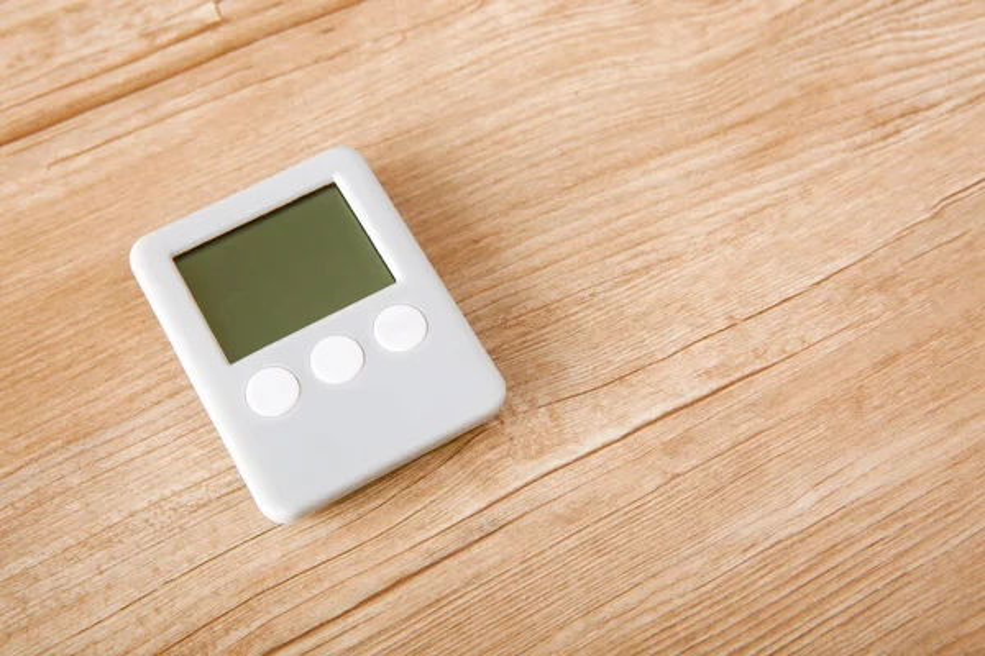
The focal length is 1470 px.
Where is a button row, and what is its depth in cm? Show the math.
Pixel: (335, 359)
Opposite edges: (247, 404), (422, 317)
Apparent size = sqrt((422 - 247)^2 + (404 - 317)^2) = 195 px
Physical size: about 4.1 cm
Depth = focal length * physical size / apparent size = 1470 * 4.1 / 195 = 30.9 cm
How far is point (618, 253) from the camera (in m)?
0.334
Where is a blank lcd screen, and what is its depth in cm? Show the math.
Pixel: (283, 271)
Opposite edges: (199, 307), (368, 236)
Apparent size = sqrt((368 - 199)^2 + (307 - 236)^2) = 183 px
Physical size: about 4.0 cm
Depth = focal length * physical size / apparent size = 1470 * 4.0 / 183 = 32.1 cm
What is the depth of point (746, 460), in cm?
31.9
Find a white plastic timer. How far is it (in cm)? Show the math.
Pixel: (314, 332)
Opposite edges: (215, 204), (416, 456)
Apparent size = sqrt((416 - 215)^2 + (456 - 204)^2) = 322 px
Physical size: about 6.8 cm
Depth = focal length * physical size / apparent size = 1470 * 6.8 / 322 = 31.0 cm
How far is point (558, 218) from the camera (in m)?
0.336
